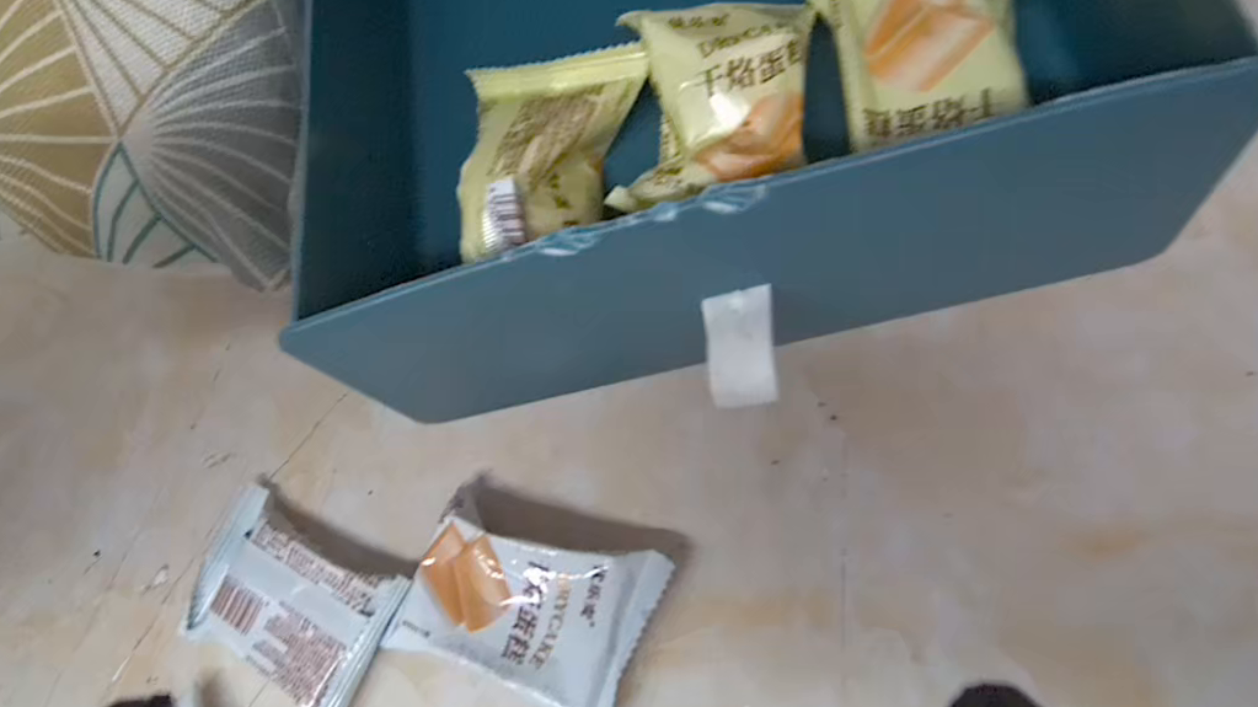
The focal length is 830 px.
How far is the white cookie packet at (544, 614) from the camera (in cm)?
26.1
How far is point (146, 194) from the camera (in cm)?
26.7
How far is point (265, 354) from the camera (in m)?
0.35
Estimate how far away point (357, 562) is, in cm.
30.1
